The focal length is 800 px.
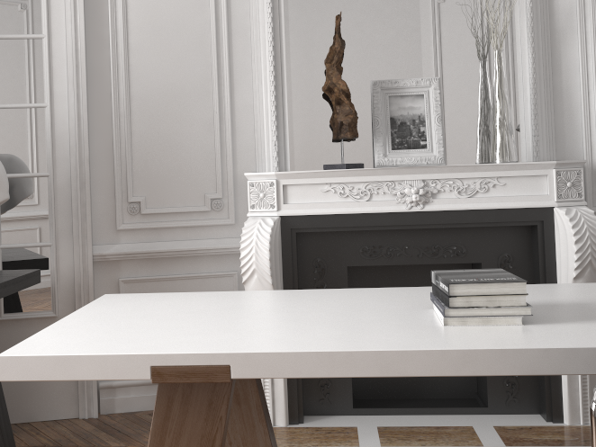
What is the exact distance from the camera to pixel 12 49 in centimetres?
366

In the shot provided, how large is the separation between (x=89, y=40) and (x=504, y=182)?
2.07m

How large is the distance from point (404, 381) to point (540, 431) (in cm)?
71

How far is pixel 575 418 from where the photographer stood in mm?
3600

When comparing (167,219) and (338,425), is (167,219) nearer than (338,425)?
No

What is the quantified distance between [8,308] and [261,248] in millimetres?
1261

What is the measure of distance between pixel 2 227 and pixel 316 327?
2.22m

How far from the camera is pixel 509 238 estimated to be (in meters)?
3.70

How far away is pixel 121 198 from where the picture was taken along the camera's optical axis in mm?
3872

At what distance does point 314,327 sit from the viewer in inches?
80.0

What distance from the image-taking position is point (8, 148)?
368 centimetres

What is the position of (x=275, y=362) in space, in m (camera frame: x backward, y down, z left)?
(-1.79, 0.31, 0.05)

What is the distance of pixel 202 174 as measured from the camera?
3963 mm

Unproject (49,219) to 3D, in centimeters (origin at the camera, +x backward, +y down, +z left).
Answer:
(-374, -2, 118)

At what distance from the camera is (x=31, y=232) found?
373 cm

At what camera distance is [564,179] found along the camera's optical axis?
3.55 meters

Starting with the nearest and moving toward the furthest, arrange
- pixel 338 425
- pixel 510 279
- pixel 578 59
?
1. pixel 510 279
2. pixel 338 425
3. pixel 578 59

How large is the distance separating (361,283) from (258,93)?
108 cm

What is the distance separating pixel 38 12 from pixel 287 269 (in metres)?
1.71

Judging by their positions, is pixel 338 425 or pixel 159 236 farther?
pixel 159 236

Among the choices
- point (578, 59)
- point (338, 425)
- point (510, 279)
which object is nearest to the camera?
point (510, 279)

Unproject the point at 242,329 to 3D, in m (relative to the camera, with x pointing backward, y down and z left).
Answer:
(-2.03, 0.27, 0.14)
